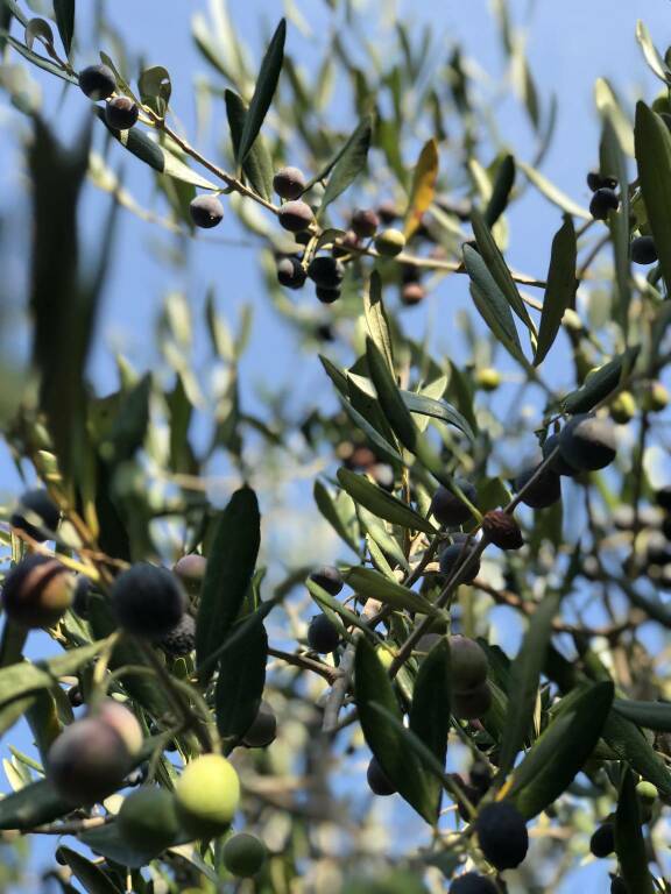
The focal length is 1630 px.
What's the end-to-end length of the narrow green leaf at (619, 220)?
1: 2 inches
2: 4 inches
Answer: 1
